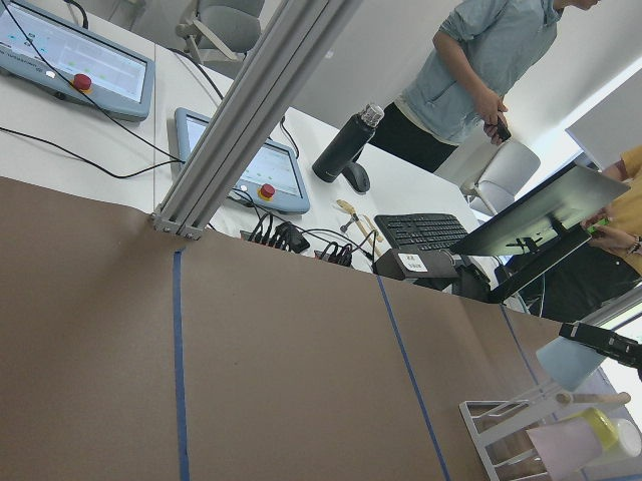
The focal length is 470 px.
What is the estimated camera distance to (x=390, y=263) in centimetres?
105.3

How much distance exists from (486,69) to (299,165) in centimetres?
84.1

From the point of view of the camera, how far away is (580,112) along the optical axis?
248.0cm

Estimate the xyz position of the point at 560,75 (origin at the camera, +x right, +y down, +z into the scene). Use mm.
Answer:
(1155, -812, 2251)

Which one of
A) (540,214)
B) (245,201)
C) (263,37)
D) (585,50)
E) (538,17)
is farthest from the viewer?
(585,50)

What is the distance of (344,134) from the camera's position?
1.140 meters

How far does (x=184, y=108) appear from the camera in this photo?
0.984 metres

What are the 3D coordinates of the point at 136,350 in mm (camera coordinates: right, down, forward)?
(-202, 118, 512)

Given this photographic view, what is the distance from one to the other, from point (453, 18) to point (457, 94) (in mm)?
248

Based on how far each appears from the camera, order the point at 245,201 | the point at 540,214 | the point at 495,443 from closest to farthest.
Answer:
the point at 495,443 → the point at 245,201 → the point at 540,214

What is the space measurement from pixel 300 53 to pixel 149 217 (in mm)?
304

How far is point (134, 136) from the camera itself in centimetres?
88.7

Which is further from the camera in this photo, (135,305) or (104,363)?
(135,305)

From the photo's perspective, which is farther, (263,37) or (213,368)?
(213,368)

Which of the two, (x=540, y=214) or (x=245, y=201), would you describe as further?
(x=540, y=214)

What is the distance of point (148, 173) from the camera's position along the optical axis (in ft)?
2.788

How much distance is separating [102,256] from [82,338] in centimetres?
11.2

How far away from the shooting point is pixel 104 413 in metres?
0.452

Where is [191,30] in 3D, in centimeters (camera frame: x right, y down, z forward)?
(-46.4, -75.8, 165.8)

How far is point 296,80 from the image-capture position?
50.4 centimetres

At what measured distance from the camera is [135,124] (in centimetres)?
91.1

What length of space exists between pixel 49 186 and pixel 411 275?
0.718 meters

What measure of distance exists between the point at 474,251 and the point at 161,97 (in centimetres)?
80.1
